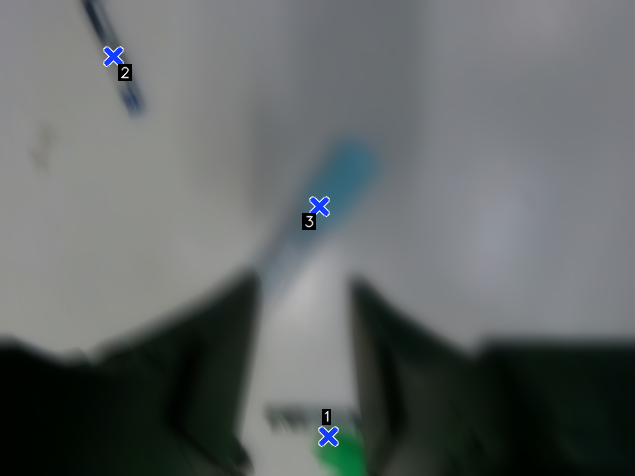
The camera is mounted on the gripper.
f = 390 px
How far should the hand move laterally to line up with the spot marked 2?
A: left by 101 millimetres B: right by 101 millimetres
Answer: A
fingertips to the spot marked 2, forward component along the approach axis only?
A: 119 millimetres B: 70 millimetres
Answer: A
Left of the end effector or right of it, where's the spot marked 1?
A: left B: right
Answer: B
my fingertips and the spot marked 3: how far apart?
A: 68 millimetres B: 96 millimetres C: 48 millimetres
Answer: A
